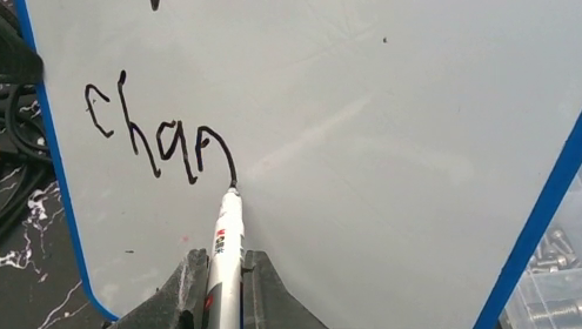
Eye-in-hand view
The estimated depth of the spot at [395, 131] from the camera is 6.4 in.
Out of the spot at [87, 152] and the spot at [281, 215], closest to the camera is the spot at [281, 215].
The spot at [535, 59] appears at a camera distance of 5.3 in.
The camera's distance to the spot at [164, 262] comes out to 9.8 in.
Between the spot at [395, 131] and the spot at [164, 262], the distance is 5.6 in.
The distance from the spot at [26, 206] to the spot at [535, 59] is 14.8 in.
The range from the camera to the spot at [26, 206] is 15.3 in.
